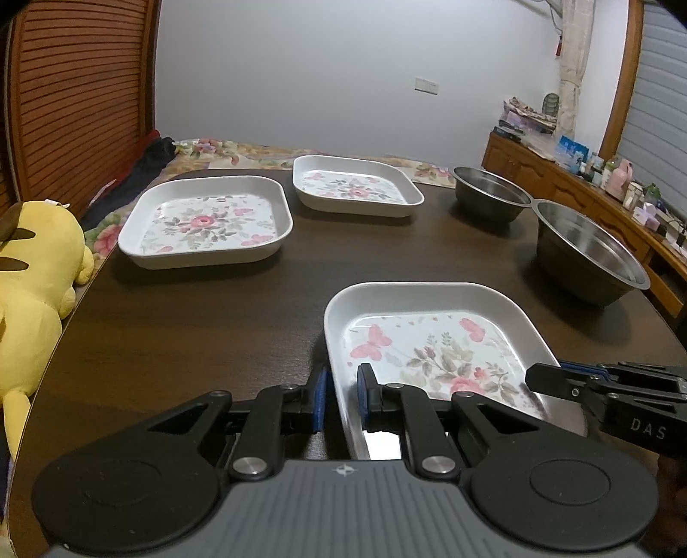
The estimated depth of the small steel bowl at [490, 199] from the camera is 33.2 cm.
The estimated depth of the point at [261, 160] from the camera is 115.0 cm.
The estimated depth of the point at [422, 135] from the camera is 193.8 cm.
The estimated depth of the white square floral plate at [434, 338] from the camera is 19.0 cm.
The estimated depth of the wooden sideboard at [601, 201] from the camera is 107.9 cm.
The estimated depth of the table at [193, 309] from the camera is 18.7 cm.
